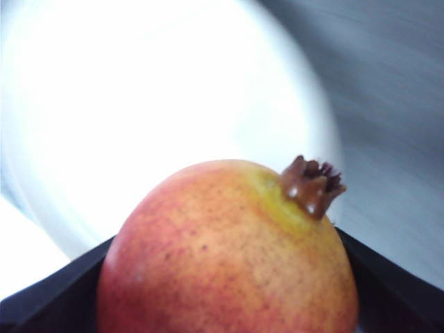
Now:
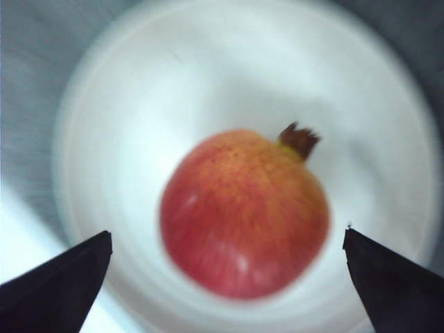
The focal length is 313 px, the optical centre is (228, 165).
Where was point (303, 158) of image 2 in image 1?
moved
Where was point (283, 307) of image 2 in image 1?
hidden
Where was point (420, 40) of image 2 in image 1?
out of view
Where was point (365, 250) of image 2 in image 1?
on the gripper
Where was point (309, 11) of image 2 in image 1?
out of view
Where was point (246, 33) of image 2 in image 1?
out of view
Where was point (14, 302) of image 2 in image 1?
on the gripper
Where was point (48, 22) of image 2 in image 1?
out of view
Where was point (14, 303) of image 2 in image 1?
on the gripper
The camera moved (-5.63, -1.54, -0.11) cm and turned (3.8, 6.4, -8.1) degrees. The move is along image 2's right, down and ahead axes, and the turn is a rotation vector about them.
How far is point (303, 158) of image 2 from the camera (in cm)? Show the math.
Match in image 1: it moved, so can't triangulate
Estimated depth ≈ 13.7 cm
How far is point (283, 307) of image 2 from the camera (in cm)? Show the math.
Match in image 1: hidden, so can't triangulate
Estimated depth ≈ 19.6 cm
